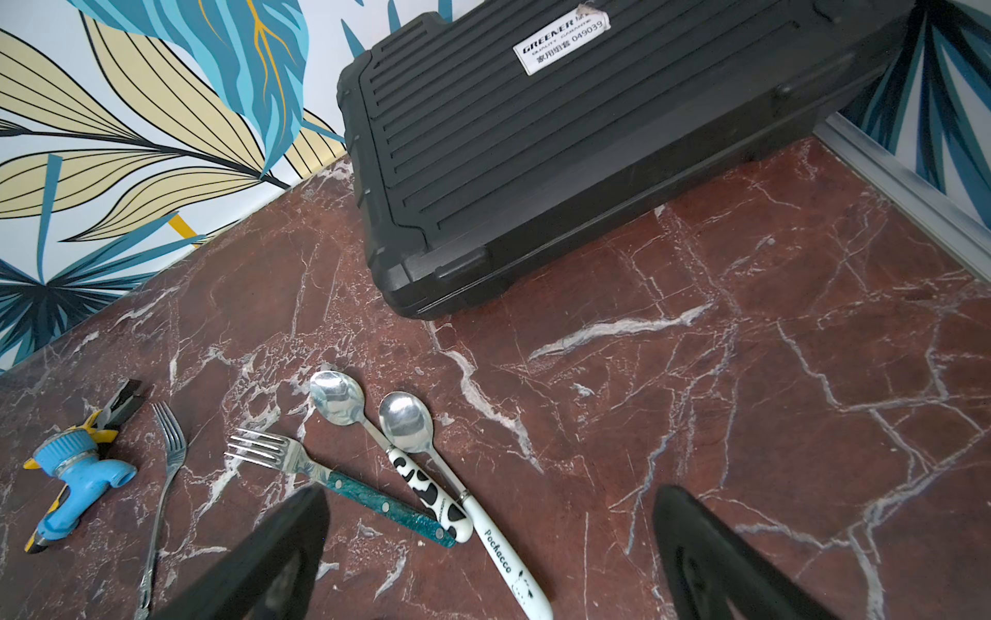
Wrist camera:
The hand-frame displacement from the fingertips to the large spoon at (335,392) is 12.7 centimetres to the left, 10.1 centimetres down and 16.3 centimetres forward.
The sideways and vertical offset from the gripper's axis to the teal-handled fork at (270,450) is 20.0 centimetres to the left and 16.5 centimetres down.
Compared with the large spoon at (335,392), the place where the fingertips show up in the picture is lower.
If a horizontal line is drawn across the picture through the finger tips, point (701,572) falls below it.
